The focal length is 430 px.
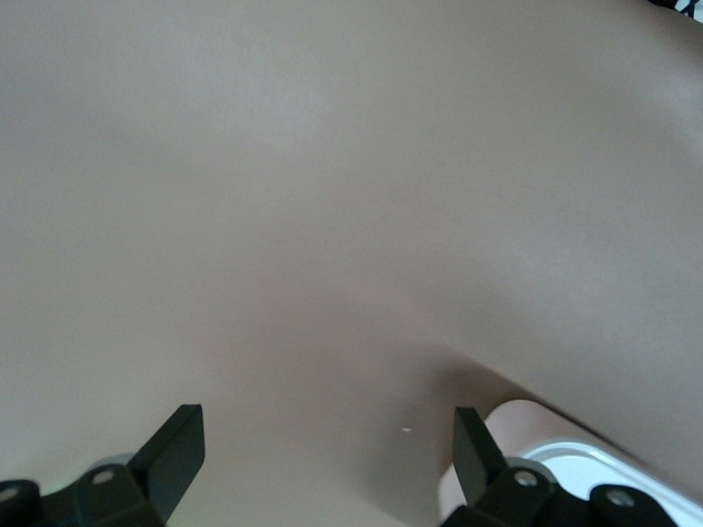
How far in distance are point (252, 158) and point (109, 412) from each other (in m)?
0.40

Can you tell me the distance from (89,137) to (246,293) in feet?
0.88

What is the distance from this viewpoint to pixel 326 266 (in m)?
0.54

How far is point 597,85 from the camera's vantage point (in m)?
0.49

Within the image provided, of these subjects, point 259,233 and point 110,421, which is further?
point 110,421

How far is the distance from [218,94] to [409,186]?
0.25 m

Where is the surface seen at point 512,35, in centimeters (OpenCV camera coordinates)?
(18.0, -26.6, 48.2)

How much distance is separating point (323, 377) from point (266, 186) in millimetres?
259

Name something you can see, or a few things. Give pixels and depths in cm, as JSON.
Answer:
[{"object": "box", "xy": [521, 423], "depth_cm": 48.0}]

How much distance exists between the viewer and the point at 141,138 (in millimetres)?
515

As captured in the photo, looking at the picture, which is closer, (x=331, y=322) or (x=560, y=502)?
(x=560, y=502)

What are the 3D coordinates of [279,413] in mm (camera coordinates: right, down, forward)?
(-103, 198, 579)

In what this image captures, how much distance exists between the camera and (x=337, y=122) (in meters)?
0.51

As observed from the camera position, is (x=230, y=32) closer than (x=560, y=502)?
No

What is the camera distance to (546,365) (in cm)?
55.5

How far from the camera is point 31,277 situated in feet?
1.81

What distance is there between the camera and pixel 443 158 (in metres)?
0.51

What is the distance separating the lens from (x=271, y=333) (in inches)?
21.95
